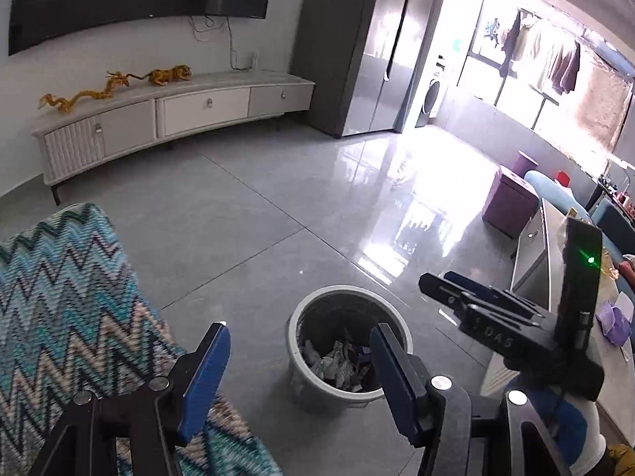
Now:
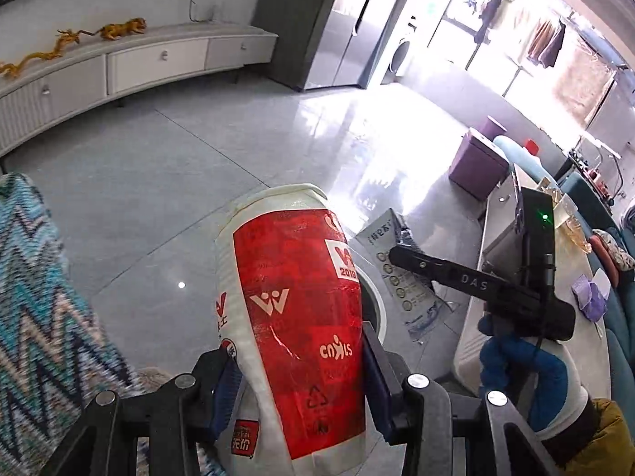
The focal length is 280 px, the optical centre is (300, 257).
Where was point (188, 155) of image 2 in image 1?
[234, 200]
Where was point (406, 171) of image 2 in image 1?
[445, 213]
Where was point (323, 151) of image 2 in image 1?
[362, 196]
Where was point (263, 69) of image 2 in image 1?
[303, 116]
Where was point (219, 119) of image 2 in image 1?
[263, 166]
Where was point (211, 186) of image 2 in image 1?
[256, 230]
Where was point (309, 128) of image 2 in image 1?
[348, 174]
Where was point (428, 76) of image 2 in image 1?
[460, 115]
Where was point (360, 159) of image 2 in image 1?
[399, 203]
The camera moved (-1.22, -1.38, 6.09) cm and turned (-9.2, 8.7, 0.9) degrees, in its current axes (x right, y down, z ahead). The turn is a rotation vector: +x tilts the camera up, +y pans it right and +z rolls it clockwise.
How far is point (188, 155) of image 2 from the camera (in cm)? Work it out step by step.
Same point in image 1: (234, 200)
Lens distortion: too large to triangulate
Depth ≈ 99.4 cm
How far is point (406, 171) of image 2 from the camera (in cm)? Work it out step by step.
Same point in image 1: (445, 213)
Lens distortion: too large to triangulate
Depth ≈ 141.4 cm
